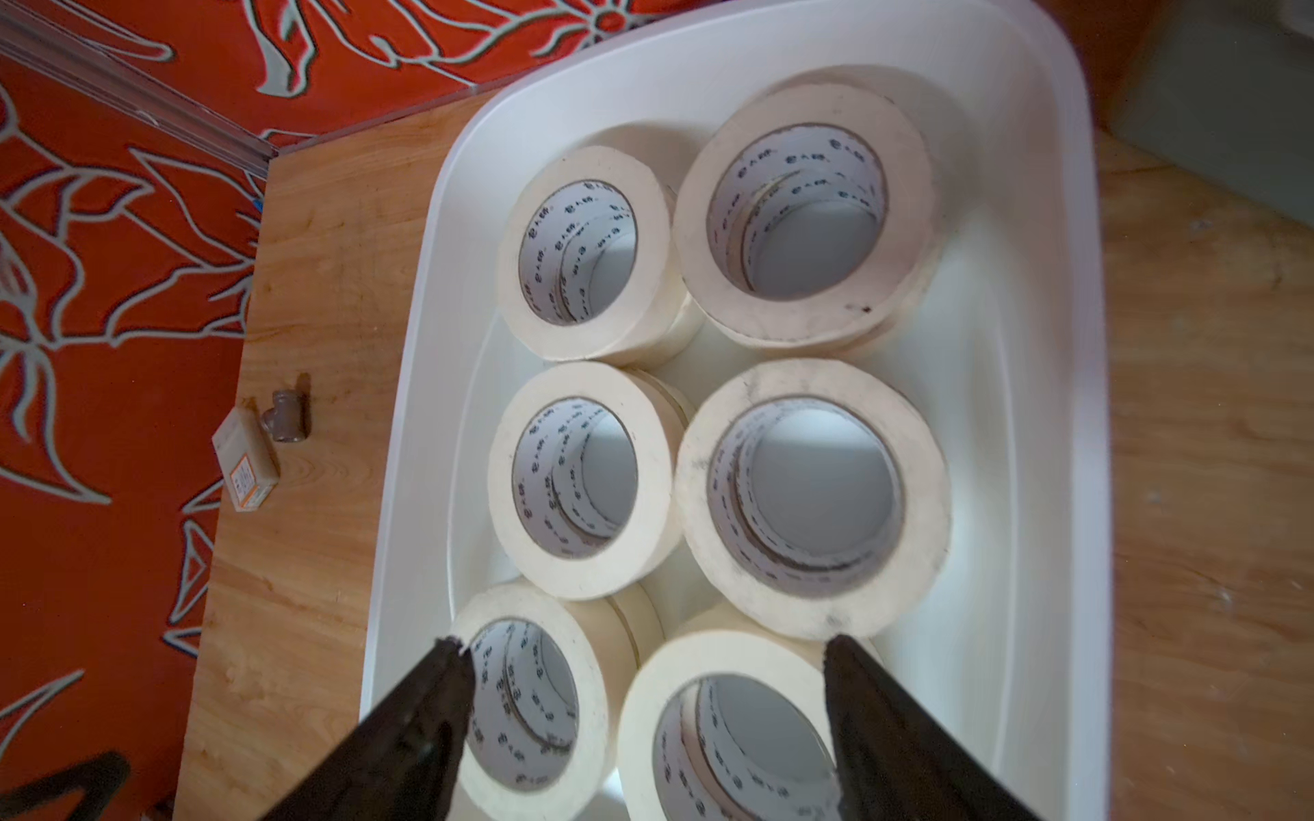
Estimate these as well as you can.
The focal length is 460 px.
Looking at this photo, what's the depth of the tape roll near (814, 588)? In cm, please. Roughly is fine. Digits only.
20
Determine whether the tape roll near (814, 588) is narrower than 7 centimetres.
No.
